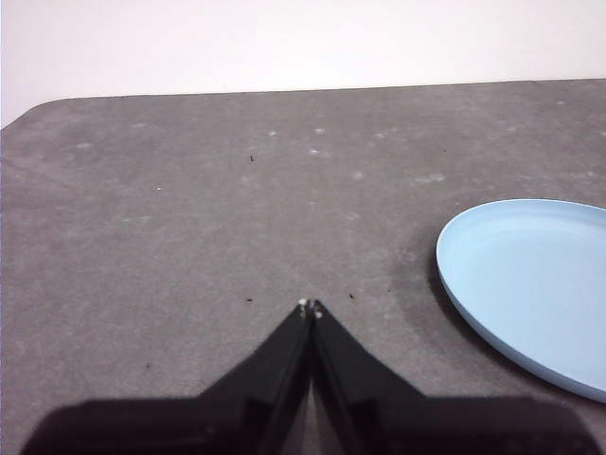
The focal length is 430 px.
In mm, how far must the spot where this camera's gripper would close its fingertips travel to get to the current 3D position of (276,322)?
160

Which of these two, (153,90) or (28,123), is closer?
(28,123)

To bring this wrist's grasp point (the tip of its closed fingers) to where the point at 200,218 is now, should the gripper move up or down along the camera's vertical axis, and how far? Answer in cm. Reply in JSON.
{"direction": "up", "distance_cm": 3.6}

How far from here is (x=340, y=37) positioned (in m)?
0.71

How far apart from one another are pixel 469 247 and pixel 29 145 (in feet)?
1.74

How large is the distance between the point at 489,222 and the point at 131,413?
0.35 metres

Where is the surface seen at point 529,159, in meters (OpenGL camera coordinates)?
(0.257, 0.080, -0.506)

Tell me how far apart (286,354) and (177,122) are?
22.74 inches

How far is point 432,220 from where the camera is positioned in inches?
15.61

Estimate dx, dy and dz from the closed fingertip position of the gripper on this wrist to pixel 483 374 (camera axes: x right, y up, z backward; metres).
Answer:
(0.101, -0.059, -0.120)

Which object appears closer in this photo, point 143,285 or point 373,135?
point 143,285

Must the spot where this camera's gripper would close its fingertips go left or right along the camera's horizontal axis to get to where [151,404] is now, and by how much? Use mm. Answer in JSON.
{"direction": "left", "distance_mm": 21}

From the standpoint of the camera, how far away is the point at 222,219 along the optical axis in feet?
1.30

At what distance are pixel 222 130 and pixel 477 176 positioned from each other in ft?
1.09

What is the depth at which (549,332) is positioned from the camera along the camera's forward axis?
0.909 ft

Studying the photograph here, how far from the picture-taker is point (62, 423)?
5.4cm

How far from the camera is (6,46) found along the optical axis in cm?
66.0

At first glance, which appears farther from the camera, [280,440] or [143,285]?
[143,285]

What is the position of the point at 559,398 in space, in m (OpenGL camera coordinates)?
(0.138, -0.095, -0.239)

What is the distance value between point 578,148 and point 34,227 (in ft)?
1.98

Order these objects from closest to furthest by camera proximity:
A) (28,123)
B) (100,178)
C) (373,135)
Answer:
(100,178)
(373,135)
(28,123)

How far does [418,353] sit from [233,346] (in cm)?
11.5

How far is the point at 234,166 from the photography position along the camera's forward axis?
49.3cm

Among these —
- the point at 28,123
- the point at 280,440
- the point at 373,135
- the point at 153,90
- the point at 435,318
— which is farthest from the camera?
the point at 153,90

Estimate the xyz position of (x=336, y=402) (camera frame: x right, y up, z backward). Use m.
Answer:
(0.005, -0.033, -0.083)

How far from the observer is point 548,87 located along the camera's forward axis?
74.9 centimetres

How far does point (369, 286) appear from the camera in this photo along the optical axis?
0.32m
